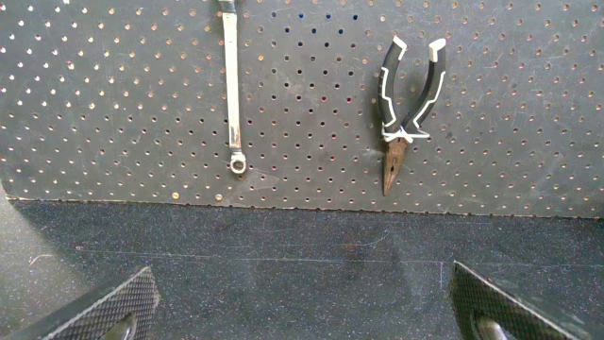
(1) Given the gripper's current pointing direction, how far ahead of the fingertips is the pliers at pixel (401, 130)? No need to be exact.
Solution: 223 mm
(2) how far the pegboard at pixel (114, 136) from gripper fingers
No need to be exact.
Solution: 324 mm
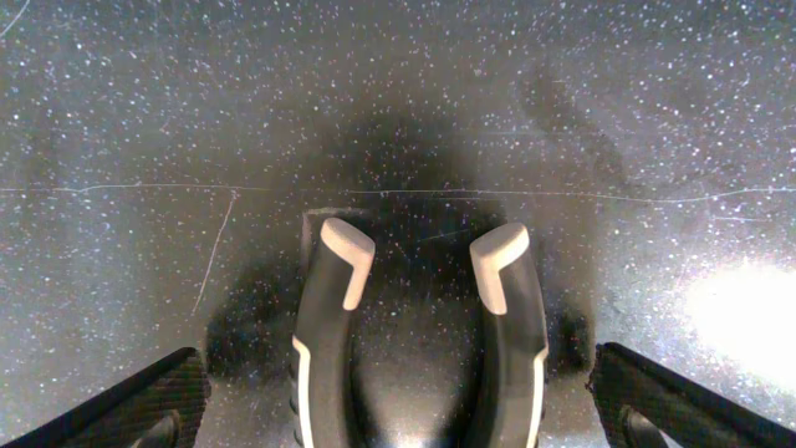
(3) how far the pliers from gripper fingers
No need to be exact.
Solution: 27 mm
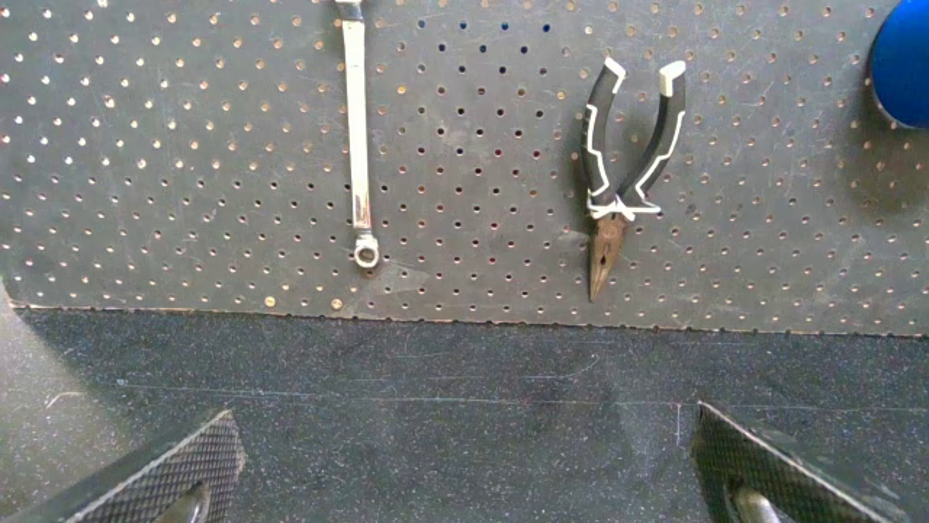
(4) how far the pegboard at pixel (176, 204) from gripper fingers
No need to be exact.
Solution: 323 mm
